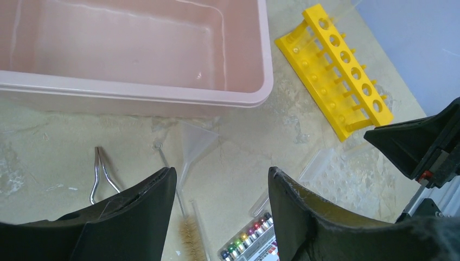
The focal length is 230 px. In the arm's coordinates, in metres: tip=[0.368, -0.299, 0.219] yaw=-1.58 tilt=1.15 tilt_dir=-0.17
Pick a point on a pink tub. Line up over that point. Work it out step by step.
Pink tub: pixel (141, 57)
Where the gripper would land: (180, 189)
Offset right in the picture ≈ -0.072 m
Offset up in the picture ≈ 0.189 m
Picture right, in the arm's axes = (cos(yaw), sin(yaw)) = (cos(-1.58), sin(-1.58)) = (-0.009, -1.000)
Picture up, in the arm's axes = (-sin(yaw), cos(yaw)) = (1.000, -0.009)
Move = offset right × picture right + offset up × picture up = -0.072 × (-0.009, -1.000) + 0.189 × (1.000, -0.009) = (0.190, 0.070) m
New position = tip + move = (0.368, -0.299) + (0.190, 0.070) = (0.558, -0.229) m
Distance to move = √(0.190² + 0.070²) = 0.202 m
Lined up to begin with (within 0.02 m)? 0.202 ≥ 0.02, so no
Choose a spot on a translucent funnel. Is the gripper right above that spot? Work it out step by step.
Translucent funnel: pixel (198, 137)
Where the gripper would land: (180, 189)
Offset right in the picture ≈ 0.023 m
Offset up in the picture ≈ 0.076 m
Picture right, in the arm's axes = (cos(yaw), sin(yaw)) = (cos(-1.58), sin(-1.58)) = (-0.009, -1.000)
Picture up, in the arm's axes = (-sin(yaw), cos(yaw)) = (1.000, -0.009)
Move = offset right × picture right + offset up × picture up = 0.023 × (-0.009, -1.000) + 0.076 × (1.000, -0.009) = (0.076, -0.024) m
New position = tip + move = (0.368, -0.299) + (0.076, -0.024) = (0.444, -0.323) m
Distance to move = √(0.076² + (-0.024)²) = 0.080 m
Lined up (within 0.02 m)? 0.080 ≥ 0.02, so no
